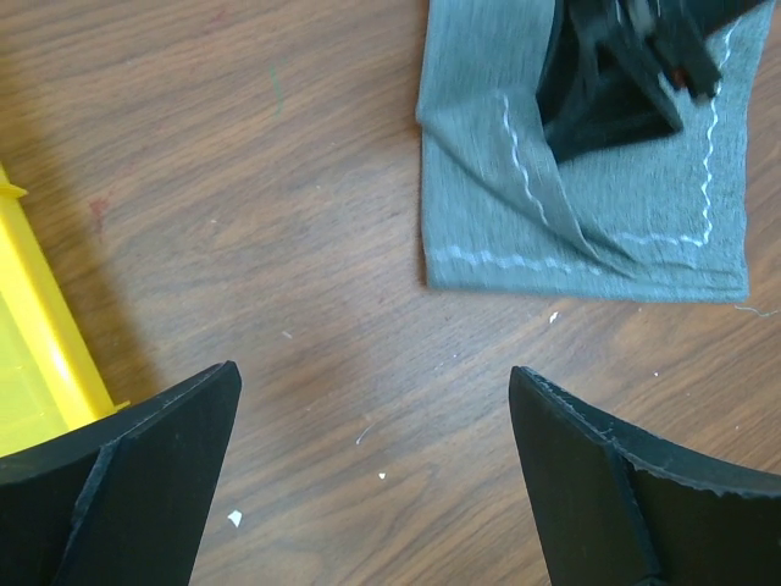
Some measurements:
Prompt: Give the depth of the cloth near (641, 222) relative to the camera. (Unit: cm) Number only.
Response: 33.3

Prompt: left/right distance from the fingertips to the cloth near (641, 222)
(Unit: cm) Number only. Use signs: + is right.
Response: 18.1

